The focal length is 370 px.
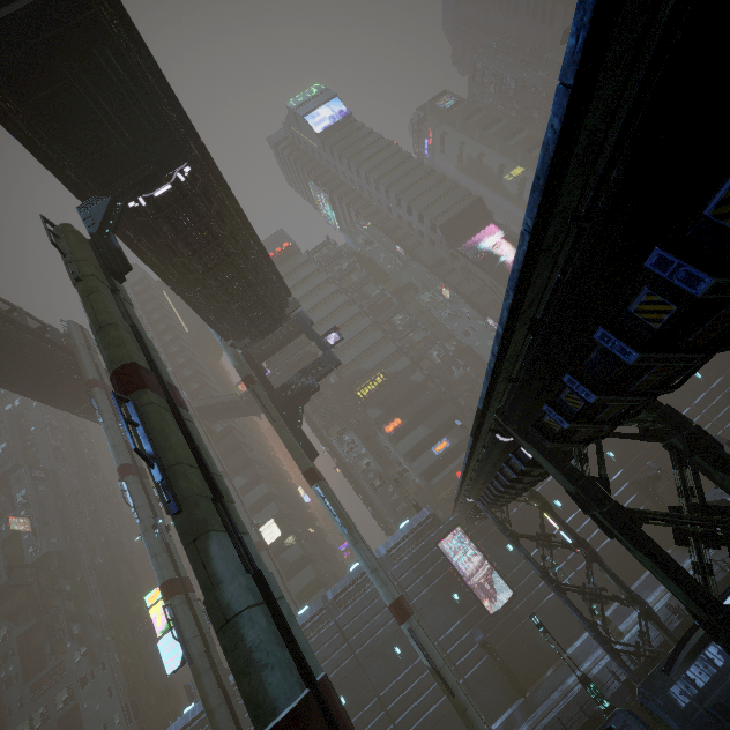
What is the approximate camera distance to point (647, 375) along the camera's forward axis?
15.8ft

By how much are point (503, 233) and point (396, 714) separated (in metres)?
64.7

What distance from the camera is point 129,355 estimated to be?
10.6 m

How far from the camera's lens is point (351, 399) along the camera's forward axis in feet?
175

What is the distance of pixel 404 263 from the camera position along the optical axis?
62.6 metres

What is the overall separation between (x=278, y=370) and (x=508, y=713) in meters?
39.3

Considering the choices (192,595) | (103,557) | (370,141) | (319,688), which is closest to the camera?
(319,688)

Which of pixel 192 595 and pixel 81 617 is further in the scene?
pixel 81 617

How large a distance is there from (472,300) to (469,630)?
146 feet

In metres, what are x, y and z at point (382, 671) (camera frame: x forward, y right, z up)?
(29.00, 1.42, -24.09)

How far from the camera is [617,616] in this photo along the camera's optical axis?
85.9ft

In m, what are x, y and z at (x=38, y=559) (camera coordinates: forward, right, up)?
(50.37, -44.37, -26.44)

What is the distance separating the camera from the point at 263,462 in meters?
56.4

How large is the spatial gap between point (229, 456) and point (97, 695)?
30501mm

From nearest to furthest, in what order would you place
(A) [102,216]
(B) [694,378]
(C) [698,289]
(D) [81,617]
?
1. (C) [698,289]
2. (A) [102,216]
3. (B) [694,378]
4. (D) [81,617]

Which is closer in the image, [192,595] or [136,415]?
[136,415]

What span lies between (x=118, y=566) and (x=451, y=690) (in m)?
59.6

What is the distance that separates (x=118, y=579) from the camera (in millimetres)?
55739

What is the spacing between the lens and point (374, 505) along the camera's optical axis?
50667mm

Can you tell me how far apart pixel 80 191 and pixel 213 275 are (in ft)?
21.0

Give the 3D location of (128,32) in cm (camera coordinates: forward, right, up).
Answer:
(1362, -866, 1219)

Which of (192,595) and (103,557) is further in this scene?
(103,557)

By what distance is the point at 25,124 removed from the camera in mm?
13330
